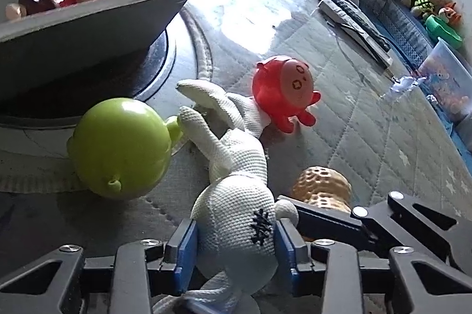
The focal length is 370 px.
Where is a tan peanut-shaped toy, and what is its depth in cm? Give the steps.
Position in the image: (322, 185)
Endpoints: (295, 181), (351, 193)
Apparent size = sqrt((351 - 295)^2 + (193 - 181)^2) = 57 px
Physical size ≈ 3.8 cm
Distance from the camera = focal length * physical size / apparent size = 370 * 3.8 / 57 = 24.7 cm
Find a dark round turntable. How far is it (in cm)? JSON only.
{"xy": [161, 61], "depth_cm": 27.5}
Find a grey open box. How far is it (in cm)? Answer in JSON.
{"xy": [117, 12], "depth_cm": 18.0}
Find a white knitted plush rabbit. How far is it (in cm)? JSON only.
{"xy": [234, 232], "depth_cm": 14.3}
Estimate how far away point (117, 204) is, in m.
0.180
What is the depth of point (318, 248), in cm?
10.5
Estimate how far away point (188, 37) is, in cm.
31.5
